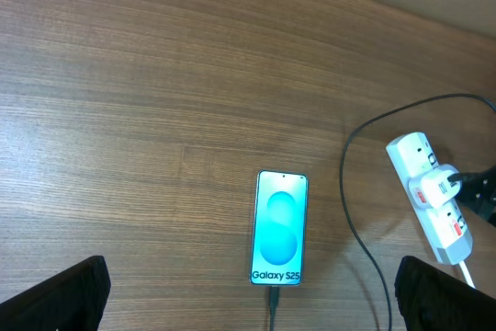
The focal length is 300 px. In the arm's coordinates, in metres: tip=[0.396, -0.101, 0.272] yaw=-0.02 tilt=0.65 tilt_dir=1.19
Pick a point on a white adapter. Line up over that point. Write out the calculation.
White adapter: at (422, 174)
Where the gripper would land: (192, 224)
Gap right in the picture ~ 0.318 m
Gap up in the picture ~ 0.073 m
Picture right, in the arm's axes = (cos(yaw), sin(yaw)) = (cos(-0.02), sin(-0.02)) = (1.000, -0.020)
Picture up, in the arm's axes = (-sin(yaw), cos(yaw)) = (0.020, 1.000)
Move = gap right * picture right + gap up * picture up = 0.318 * (1.000, -0.020) + 0.073 * (0.020, 1.000) = (0.319, 0.067) m
Target = tip + move = (0.396, -0.101) + (0.319, 0.067) = (0.715, -0.034) m
Length of the move = sqrt(0.319**2 + 0.067**2) = 0.326 m
Lined up already (within 0.02 m)? 0.326 >= 0.02, so no
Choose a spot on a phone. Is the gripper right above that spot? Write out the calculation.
Phone: at (283, 187)
Where the gripper would land: (192, 224)
Gap right in the picture ~ 0.115 m
Gap up in the picture ~ 0.050 m
Picture right, in the arm's axes = (cos(yaw), sin(yaw)) = (cos(-0.02), sin(-0.02)) = (1.000, -0.020)
Picture up, in the arm's axes = (-sin(yaw), cos(yaw)) = (0.020, 1.000)
Move = gap right * picture right + gap up * picture up = 0.115 * (1.000, -0.020) + 0.050 * (0.020, 1.000) = (0.116, 0.048) m
Target = tip + move = (0.396, -0.101) + (0.116, 0.048) = (0.512, -0.053) m
Length of the move = sqrt(0.116**2 + 0.048**2) = 0.126 m
Lined up (within 0.02 m)? 0.126 >= 0.02, so no
